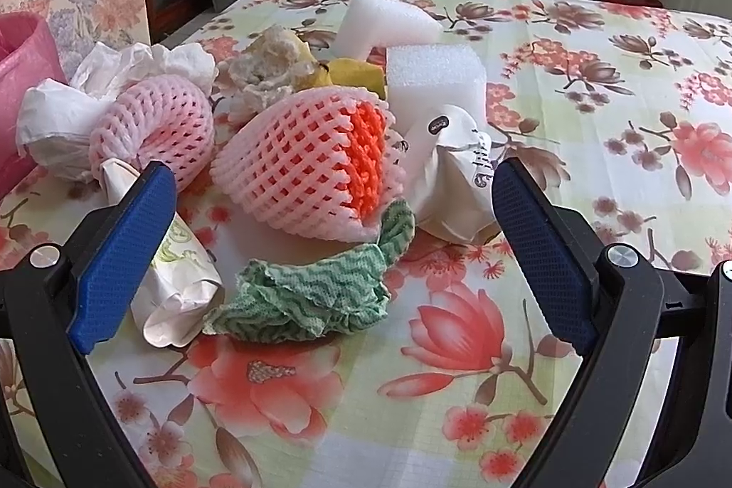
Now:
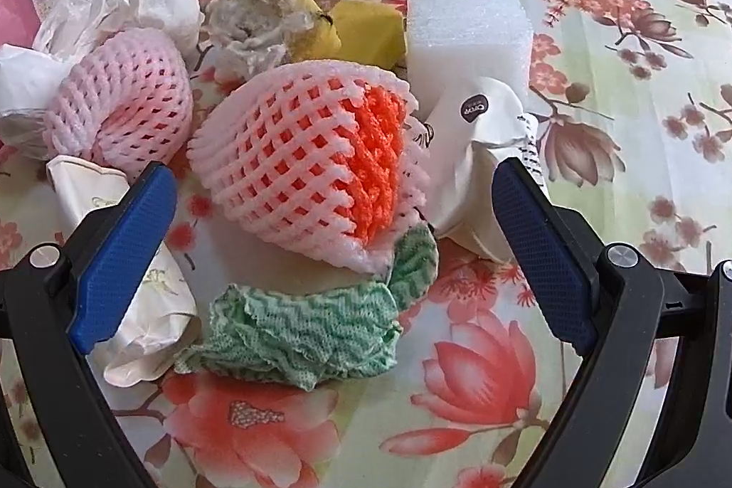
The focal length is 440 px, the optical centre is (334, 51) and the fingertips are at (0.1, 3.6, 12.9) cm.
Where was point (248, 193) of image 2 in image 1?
[268, 183]
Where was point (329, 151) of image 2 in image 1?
[331, 143]
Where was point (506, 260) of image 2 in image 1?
[472, 243]
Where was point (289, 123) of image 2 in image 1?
[302, 127]
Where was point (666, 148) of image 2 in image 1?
[607, 162]
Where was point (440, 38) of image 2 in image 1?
[413, 80]
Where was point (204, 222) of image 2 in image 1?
[223, 226]
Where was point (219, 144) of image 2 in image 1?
[241, 155]
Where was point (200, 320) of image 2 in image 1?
[225, 290]
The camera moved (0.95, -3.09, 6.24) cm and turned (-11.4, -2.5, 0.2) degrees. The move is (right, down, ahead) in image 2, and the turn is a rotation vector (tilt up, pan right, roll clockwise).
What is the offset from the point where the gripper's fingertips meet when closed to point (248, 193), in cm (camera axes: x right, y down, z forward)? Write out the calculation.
In image 1: (268, 183)
Lens distortion: small
With the camera's turn undone = (268, 183) rotated by (11.4, 2.5, -0.2) degrees = (290, 92)
Parallax in y = 92 − 193 = -101 px
Pixels from centre = 92 − 51 = 41 px
Depth = (focal length × move down − pixels from centre × move ahead) ÷ parallax = (440 × (-3.09) − 41 × 6.24) ÷ (-101) = (-1359.6 − 255.84) ÷ (-101) = -1615.44 ÷ (-101) = 16.0 cm
Right of the camera ≈ -3.3 cm
Down from the camera ≈ 5.5 cm
From the fingertips = (right, down, depth) − fingertips = (-3.3, 5.5, 16.0) − (0.1, 3.6, 12.9) = (-3.4, 1.9, 3.1) cm
Is that point where the fingertips would close? no
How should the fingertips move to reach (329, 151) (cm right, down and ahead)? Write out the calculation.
In image 1: (331, 143)
Lens distortion: small
With the camera's turn undone = (331, 143) rotated by (11.4, 2.5, -0.2) degrees = (350, 54)
Parallax in y = 54 − 151 = -97 px
Pixels from centre = 54 − 51 = 3 px
Depth = (focal length × move down − pixels from centre × move ahead) ÷ parallax = (440 × (-3.09) − 3 × 6.24) ÷ (-97) = (-1359.6 − 18.72) ÷ (-97) = -1378.32 ÷ (-97) = 14.2 cm
Right of the camera = (x − centre x) × depth ÷ focal length = (329 − 334) × 14.2 ÷ 440 = -0.2 cm
Down from the camera = (y − centre y) × depth ÷ focal length = (151 − 51) × 14.2 ÷ 440 = 3.2 cm
From the fingertips = (right, down, depth) − fingertips = (-0.2, 3.2, 14.2) − (0.1, 3.6, 12.9) = (-0.3, -0.4, 1.3) cm
Is that point where the fingertips would close? maybe
